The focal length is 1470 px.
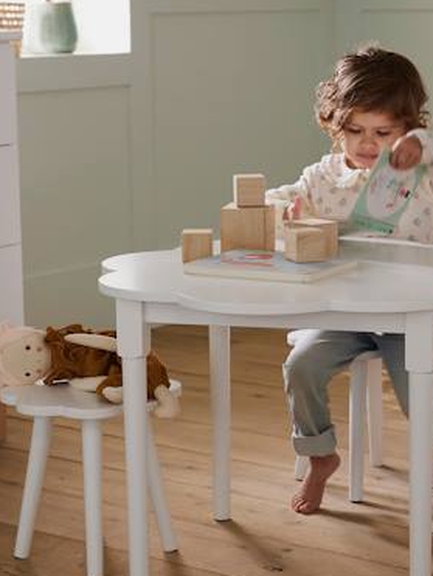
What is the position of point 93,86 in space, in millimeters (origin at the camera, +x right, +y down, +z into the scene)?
(-362, -596, 4348)

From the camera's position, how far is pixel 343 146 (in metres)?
2.87

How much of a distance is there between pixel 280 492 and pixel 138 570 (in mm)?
632

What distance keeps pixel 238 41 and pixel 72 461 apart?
2.05m

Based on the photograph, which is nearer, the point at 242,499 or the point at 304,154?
the point at 242,499

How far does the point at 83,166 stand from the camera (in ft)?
14.4

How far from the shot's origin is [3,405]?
355 cm

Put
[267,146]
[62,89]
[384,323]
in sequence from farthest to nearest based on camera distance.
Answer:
[267,146] > [62,89] > [384,323]

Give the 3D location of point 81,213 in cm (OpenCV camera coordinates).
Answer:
(-40, -22, 440)

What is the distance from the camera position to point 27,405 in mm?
2489

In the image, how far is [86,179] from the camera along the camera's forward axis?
173 inches

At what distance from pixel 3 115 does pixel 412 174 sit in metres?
1.09

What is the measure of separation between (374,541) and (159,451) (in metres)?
0.72

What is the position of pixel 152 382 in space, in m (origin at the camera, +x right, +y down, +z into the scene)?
(-0.11, 0.16, 2.50)

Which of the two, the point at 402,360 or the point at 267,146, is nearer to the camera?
the point at 402,360

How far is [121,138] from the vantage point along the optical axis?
4.51 meters

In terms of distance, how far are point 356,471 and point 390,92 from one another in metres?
0.75

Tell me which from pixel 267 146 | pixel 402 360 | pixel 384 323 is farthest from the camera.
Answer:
pixel 267 146

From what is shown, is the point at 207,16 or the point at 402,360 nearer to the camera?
the point at 402,360

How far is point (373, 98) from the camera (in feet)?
8.97

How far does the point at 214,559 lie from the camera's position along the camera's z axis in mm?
2632

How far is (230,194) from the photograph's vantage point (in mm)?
4946

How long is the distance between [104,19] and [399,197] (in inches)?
81.9
